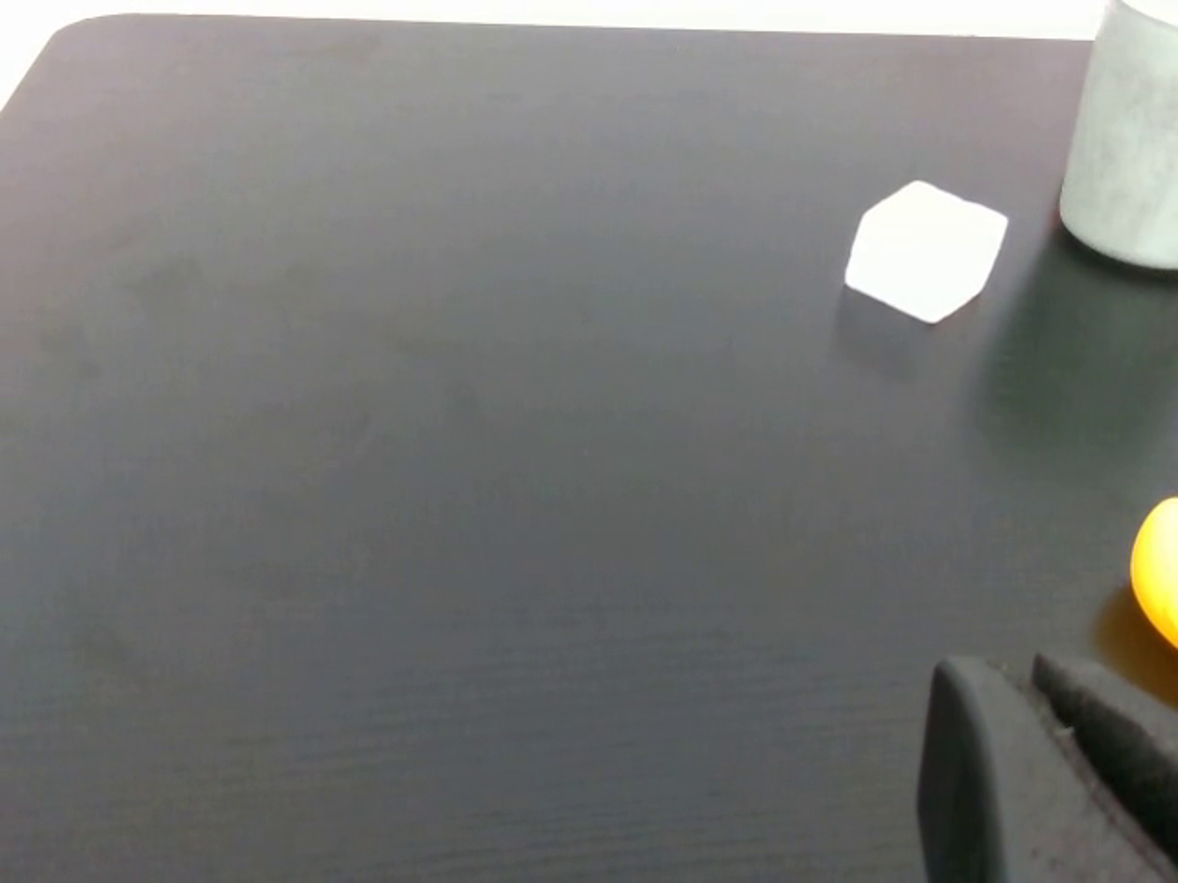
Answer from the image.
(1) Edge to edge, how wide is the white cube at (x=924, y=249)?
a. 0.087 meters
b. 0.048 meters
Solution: b
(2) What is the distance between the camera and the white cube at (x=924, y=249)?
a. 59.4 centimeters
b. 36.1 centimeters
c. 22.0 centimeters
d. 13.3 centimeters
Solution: b
